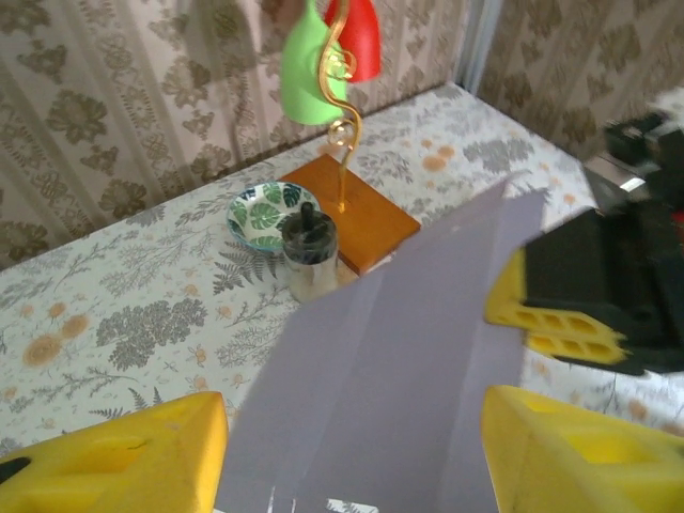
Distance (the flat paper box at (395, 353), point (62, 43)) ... 494 mm
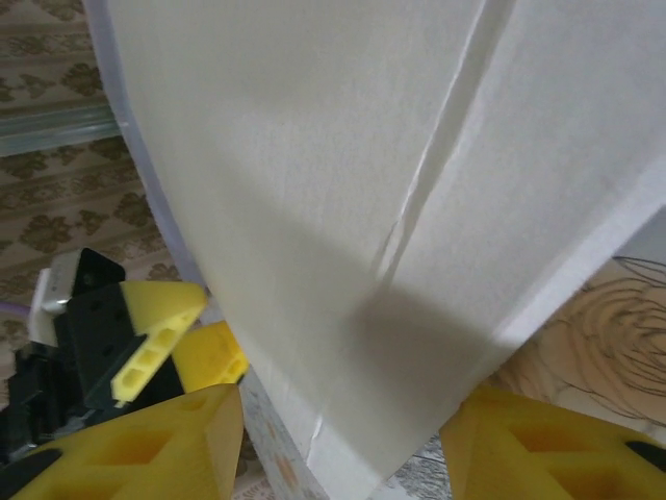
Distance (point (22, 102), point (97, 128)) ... 109 mm
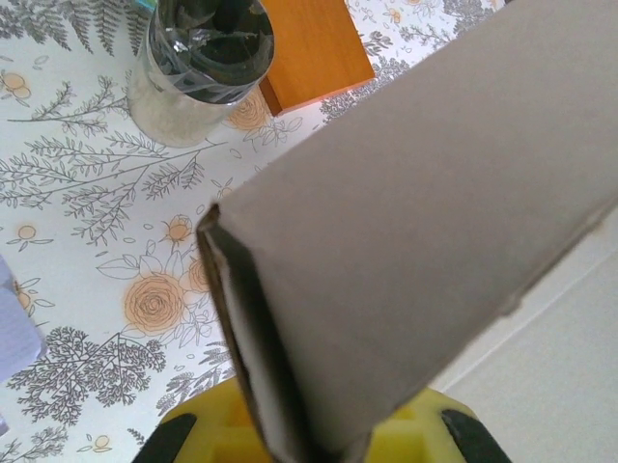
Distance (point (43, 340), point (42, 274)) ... 40 mm
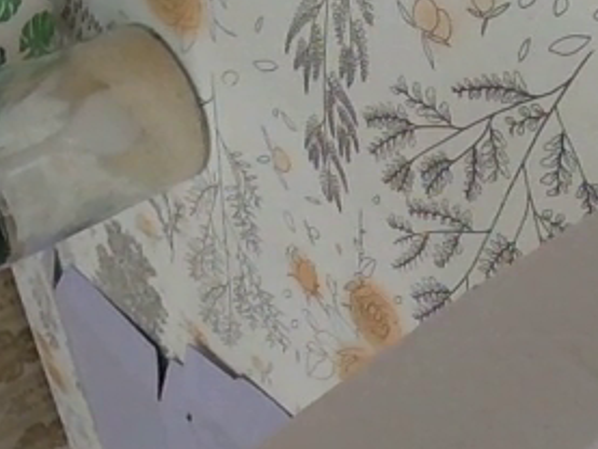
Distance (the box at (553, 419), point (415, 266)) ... 171 mm
